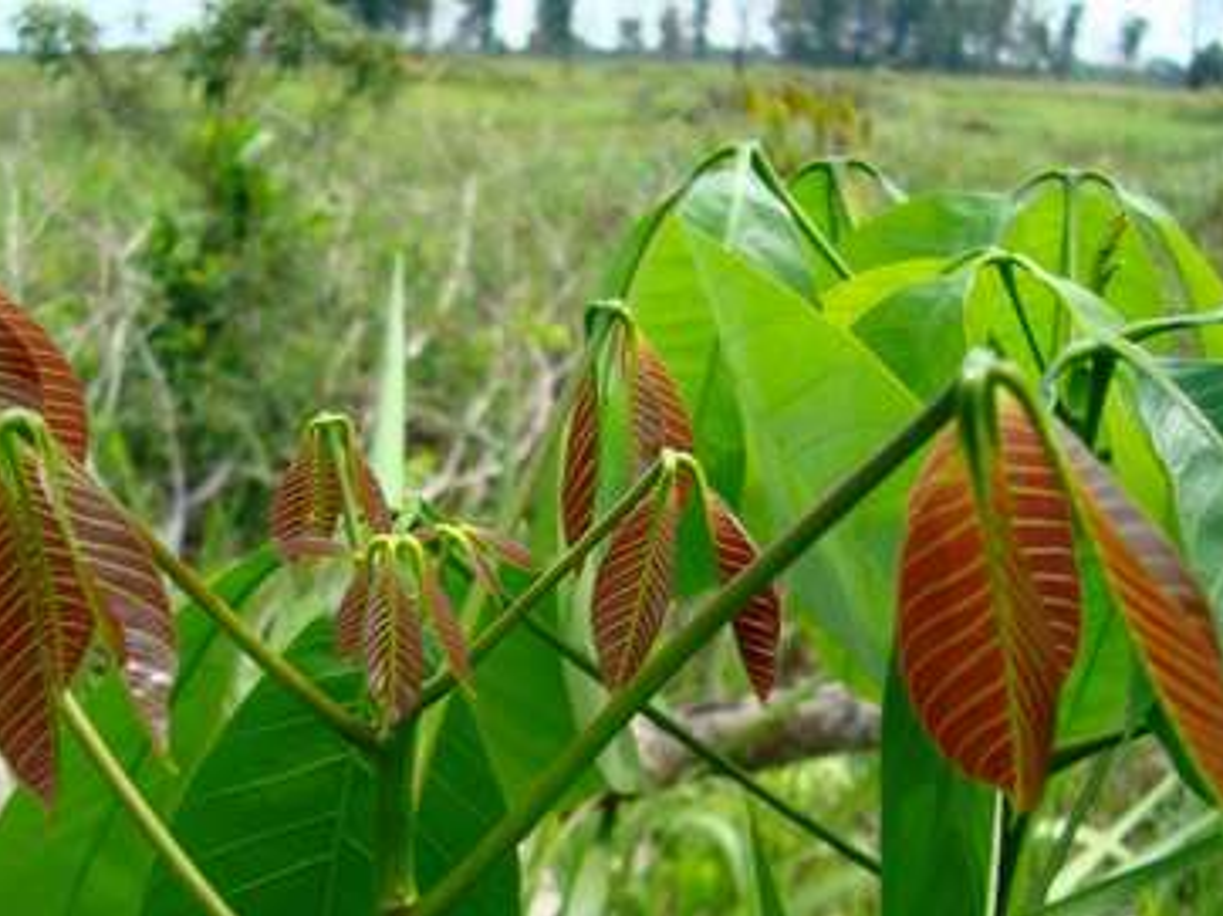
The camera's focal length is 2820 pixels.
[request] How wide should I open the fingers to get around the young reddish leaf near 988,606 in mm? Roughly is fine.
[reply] 31 millimeters
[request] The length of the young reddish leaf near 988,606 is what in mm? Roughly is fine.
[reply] 70 millimeters
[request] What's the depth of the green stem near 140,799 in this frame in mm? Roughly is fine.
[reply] 620 millimeters
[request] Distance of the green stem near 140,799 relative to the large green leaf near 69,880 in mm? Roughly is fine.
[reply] 142 millimeters
